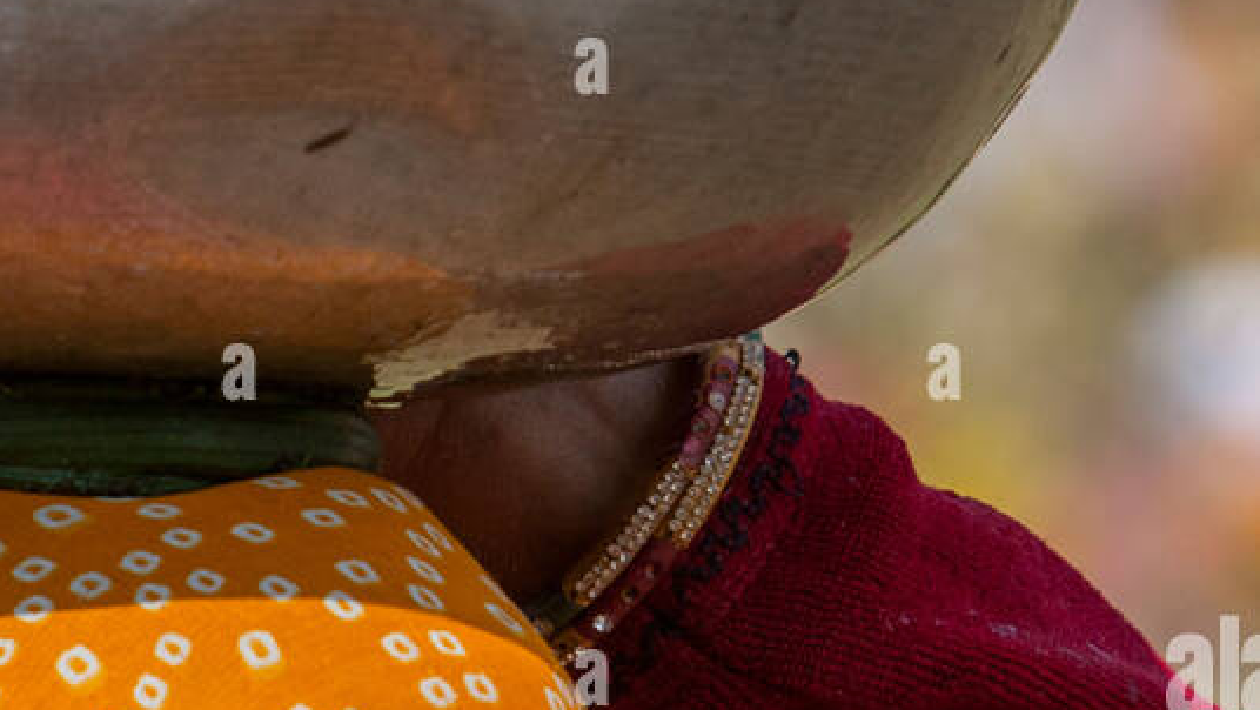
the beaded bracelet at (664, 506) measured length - 6.3 centimetres.
